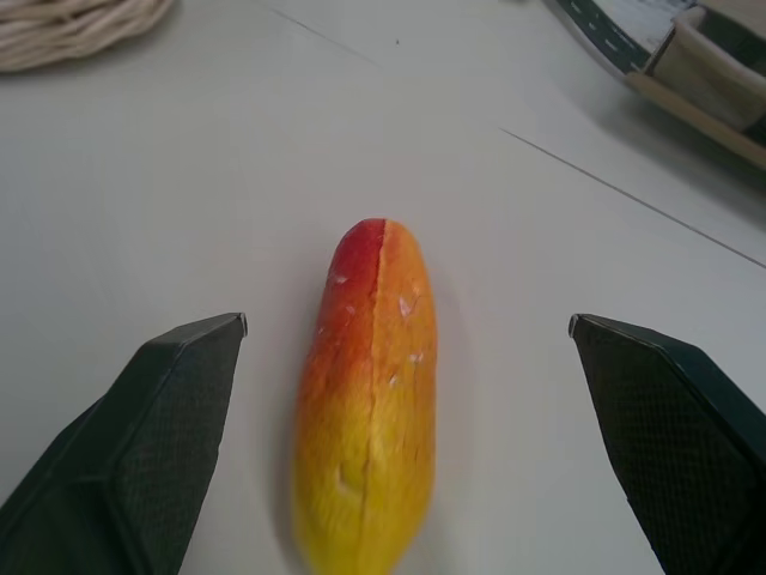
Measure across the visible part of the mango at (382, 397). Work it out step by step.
Real span ≈ 4.2 cm
Edges: (299, 395), (436, 399)
Span in pixels = sqrt((436 - 299)^2 + (399 - 395)^2) = 137 px
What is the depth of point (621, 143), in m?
0.330
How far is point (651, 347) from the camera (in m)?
0.073
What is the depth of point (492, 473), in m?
0.161
